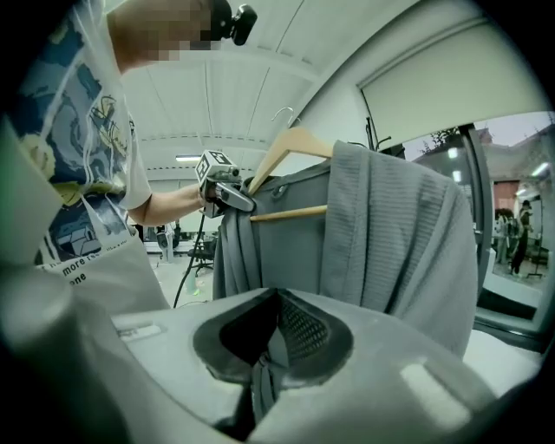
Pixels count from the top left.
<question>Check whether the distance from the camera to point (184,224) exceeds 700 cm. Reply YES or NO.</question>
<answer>NO</answer>
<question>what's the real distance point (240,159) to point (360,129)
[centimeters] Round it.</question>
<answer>approximately 329 cm</answer>
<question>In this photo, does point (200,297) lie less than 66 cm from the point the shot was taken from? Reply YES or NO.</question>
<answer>NO</answer>
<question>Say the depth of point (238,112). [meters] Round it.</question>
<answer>approximately 1.74 m</answer>
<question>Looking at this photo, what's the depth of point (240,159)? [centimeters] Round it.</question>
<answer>approximately 349 cm</answer>
